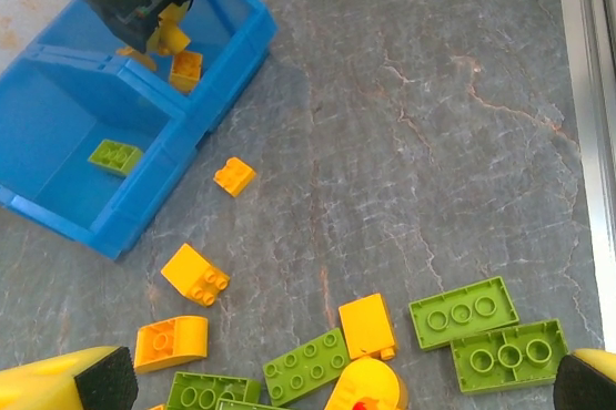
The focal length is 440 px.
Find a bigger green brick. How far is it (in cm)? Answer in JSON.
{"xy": [294, 375], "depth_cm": 30.3}
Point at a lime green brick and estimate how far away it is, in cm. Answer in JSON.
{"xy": [114, 156], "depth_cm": 48.7}
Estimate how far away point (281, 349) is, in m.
0.326
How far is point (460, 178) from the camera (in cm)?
34.6
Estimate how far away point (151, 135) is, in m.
0.507
